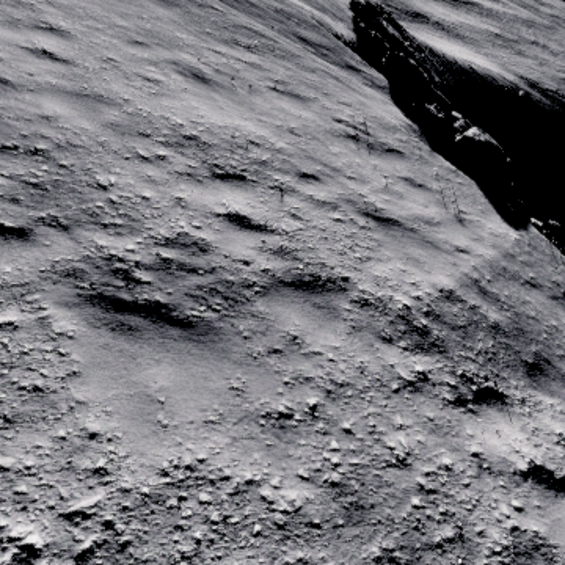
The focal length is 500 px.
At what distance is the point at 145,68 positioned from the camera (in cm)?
849

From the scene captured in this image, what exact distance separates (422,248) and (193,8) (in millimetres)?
8544

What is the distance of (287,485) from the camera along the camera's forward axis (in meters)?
3.47

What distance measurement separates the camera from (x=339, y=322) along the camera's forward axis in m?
4.99

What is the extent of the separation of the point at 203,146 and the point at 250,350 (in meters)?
3.72

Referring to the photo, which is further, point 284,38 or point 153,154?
point 284,38

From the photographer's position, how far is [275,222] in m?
6.15

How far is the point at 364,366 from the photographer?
181 inches

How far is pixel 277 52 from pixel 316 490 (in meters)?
10.5

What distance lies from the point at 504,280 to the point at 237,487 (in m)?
5.48

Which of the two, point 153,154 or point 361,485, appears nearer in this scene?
point 361,485

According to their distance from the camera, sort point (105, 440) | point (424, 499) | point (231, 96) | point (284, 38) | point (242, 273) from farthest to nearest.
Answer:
1. point (284, 38)
2. point (231, 96)
3. point (242, 273)
4. point (424, 499)
5. point (105, 440)

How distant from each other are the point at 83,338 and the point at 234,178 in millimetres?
3338

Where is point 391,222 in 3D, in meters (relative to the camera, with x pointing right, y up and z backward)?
(1.64, 0.87, -7.28)

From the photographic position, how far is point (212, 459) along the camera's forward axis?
3495 mm

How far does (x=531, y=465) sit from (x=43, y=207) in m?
5.12

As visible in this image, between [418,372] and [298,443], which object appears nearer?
[298,443]

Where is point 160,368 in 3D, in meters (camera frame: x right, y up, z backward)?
(-0.91, -0.67, -3.99)

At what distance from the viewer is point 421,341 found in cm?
529

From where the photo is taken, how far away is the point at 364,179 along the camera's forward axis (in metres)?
8.16

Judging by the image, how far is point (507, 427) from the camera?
460 centimetres

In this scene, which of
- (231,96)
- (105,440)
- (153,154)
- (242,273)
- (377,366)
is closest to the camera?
(105,440)

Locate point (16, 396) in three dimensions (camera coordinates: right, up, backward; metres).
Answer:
(-1.72, -0.76, -3.52)
